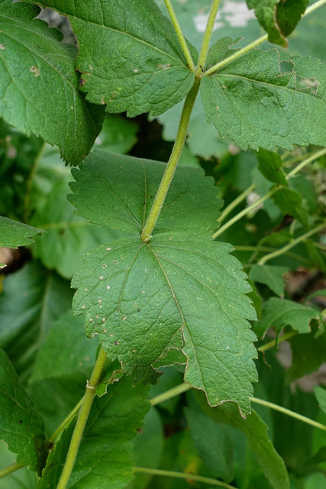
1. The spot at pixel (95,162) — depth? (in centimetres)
Roughly 34.9 centimetres
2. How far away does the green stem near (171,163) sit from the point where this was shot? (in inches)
Roughly 12.3 inches
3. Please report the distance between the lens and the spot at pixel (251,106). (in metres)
Roughly 0.309 metres
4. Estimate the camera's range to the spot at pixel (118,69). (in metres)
Roughly 0.302 metres
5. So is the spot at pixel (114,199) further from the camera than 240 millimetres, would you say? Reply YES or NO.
YES
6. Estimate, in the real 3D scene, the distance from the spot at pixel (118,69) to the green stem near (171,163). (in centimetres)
Roughly 4.5 centimetres
